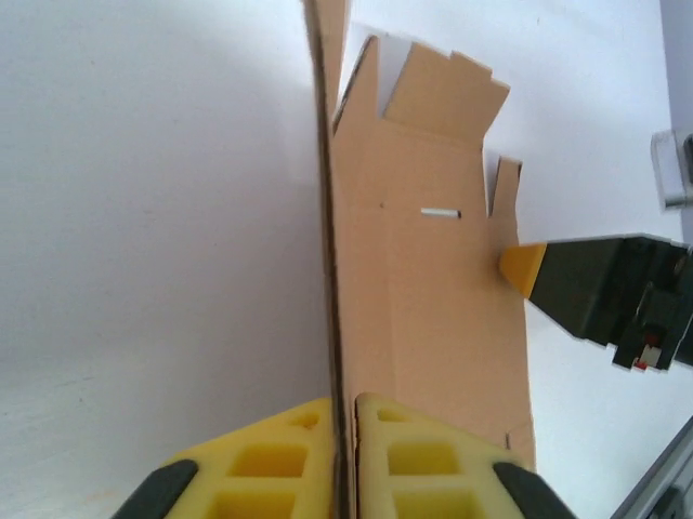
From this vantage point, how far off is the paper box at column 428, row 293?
approximately 0.24 m
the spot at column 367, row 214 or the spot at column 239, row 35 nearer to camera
the spot at column 239, row 35
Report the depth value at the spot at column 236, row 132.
approximately 0.17 m
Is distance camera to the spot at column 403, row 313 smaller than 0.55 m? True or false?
true
